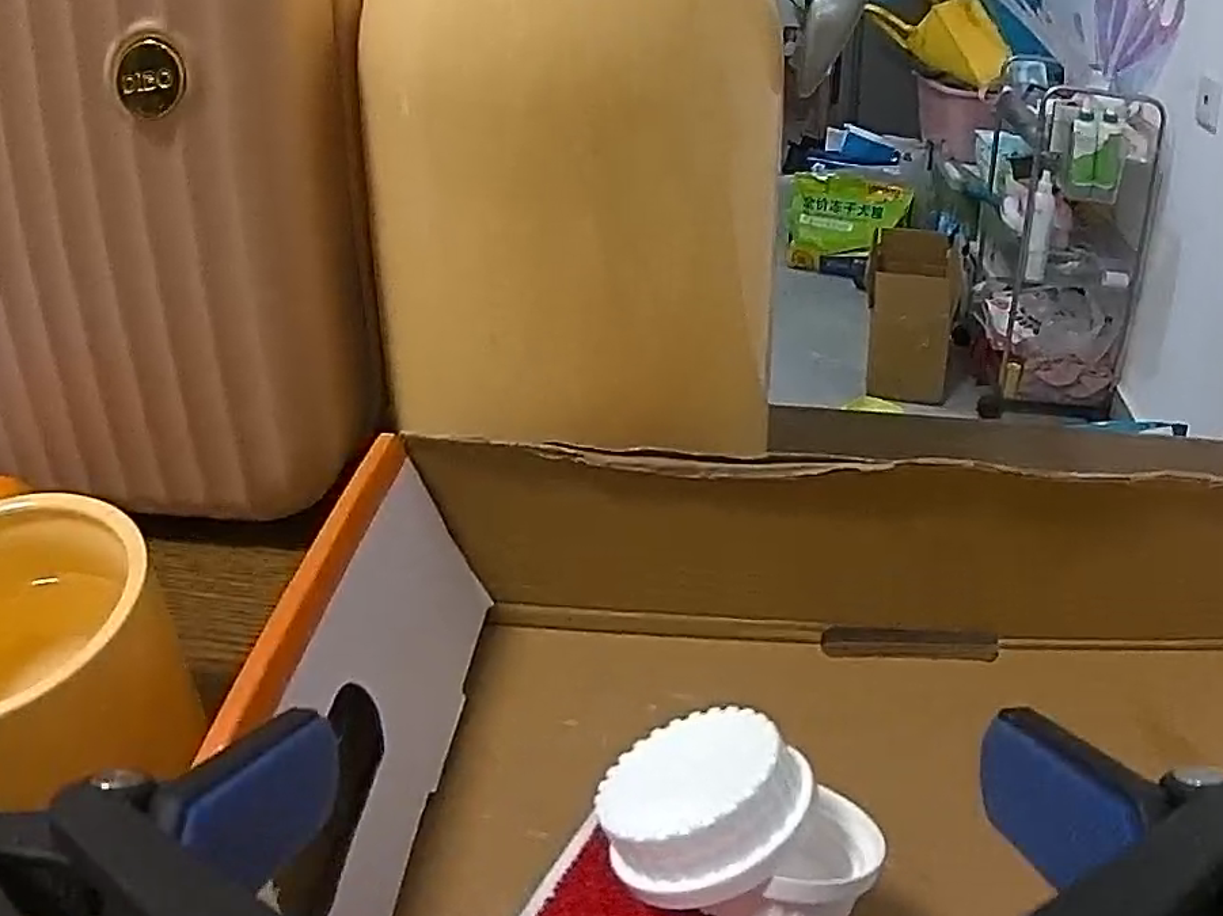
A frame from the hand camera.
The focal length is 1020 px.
Of the statements the white ribbed cap at x=699, y=804 is nearer or the yellow mug at x=4, y=662 is nearer, regarding closeness to the lens, which one holds? -> the white ribbed cap is nearer
Suppose a pointer is wrongly resting on the yellow mug at x=4, y=662 instead of the tall yellow thermos jug at x=570, y=12. To fix it, should it slide right or left in the picture? -> right
If the yellow mug at x=4, y=662 were spun around to face directly toward the white ribbed cap at x=699, y=804, which side of the picture would it be facing, right or left? -> right
For a loop over y counting up from 0 in top-left-origin pixel coordinates, which is reached first, the tall yellow thermos jug at x=570, y=12 or the yellow mug at x=4, y=662? -> the tall yellow thermos jug
